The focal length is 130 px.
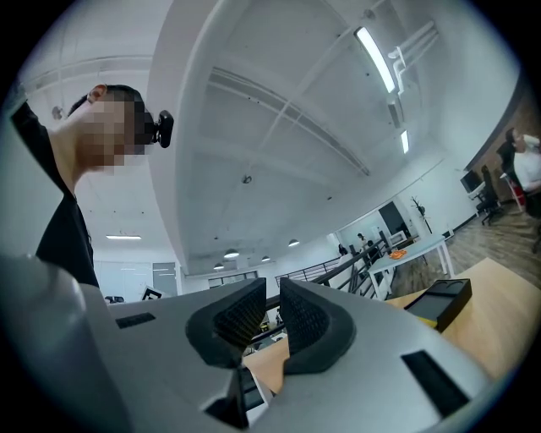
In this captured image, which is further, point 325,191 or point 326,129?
point 325,191

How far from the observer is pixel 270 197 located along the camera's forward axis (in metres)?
4.07

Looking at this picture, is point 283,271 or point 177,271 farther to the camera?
point 283,271

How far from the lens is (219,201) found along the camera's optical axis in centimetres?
356.7

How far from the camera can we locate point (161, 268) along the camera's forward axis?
12.321 feet

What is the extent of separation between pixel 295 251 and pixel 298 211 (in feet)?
11.78

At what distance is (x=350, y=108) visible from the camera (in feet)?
6.23

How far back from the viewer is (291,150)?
8.933 feet

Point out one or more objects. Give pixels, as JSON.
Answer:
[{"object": "open box", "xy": [441, 298]}]

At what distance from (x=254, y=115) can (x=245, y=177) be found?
1.10 metres

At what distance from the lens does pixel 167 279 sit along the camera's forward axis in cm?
368.0

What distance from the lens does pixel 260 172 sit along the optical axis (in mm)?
3038

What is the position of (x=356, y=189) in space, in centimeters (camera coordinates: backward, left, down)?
(-474.4, -359.9, -111.9)

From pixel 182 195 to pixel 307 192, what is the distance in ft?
12.77

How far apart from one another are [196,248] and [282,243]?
15.876 ft

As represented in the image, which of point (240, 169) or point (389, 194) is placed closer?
point (240, 169)

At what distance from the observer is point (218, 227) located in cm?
484.3

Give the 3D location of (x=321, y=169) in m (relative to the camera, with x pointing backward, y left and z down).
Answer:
(-3.542, -1.515, -1.372)
